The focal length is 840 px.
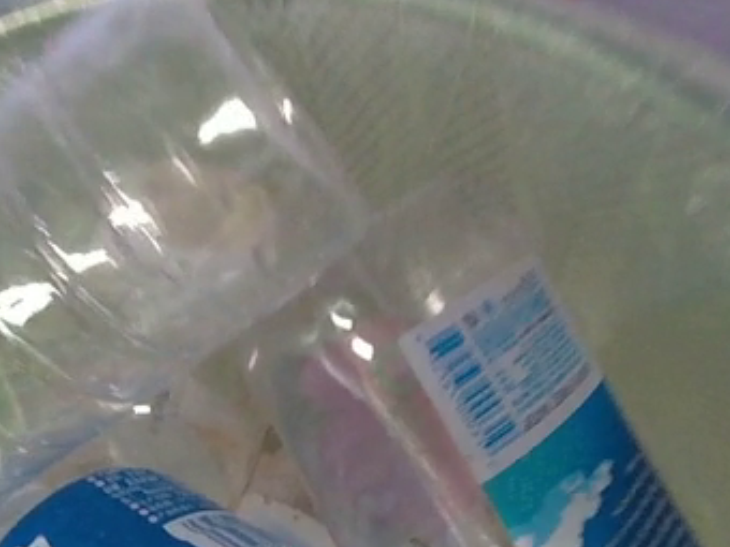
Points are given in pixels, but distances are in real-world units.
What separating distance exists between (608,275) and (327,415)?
0.186ft

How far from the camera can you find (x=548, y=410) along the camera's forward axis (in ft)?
0.50

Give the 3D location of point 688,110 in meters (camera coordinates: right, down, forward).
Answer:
(0.044, -0.022, 0.121)

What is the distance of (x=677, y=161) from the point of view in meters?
0.12

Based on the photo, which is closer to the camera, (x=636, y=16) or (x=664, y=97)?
(x=664, y=97)

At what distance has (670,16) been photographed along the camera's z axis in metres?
0.41

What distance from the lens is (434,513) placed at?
0.483 ft

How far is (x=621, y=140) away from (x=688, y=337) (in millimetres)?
37

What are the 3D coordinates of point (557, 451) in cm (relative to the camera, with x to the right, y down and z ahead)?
(3.3, 3.1, 14.9)

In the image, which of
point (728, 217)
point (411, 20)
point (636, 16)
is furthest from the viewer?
point (636, 16)

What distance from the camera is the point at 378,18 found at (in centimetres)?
14.8

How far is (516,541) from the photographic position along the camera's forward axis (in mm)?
142

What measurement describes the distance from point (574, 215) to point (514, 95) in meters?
0.02

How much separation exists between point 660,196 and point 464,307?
0.130 ft

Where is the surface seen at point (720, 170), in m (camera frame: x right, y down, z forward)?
(0.048, -0.014, 0.120)

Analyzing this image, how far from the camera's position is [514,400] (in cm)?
14.9

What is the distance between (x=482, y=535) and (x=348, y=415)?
3.4 centimetres

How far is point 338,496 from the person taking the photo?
6.18 inches

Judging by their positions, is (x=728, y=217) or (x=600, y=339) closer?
(x=728, y=217)

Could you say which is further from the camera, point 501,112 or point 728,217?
point 501,112

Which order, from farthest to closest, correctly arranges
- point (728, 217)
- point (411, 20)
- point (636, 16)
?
point (636, 16) > point (411, 20) > point (728, 217)

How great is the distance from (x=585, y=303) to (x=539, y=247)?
1.3 cm

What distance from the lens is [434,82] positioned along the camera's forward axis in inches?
5.93
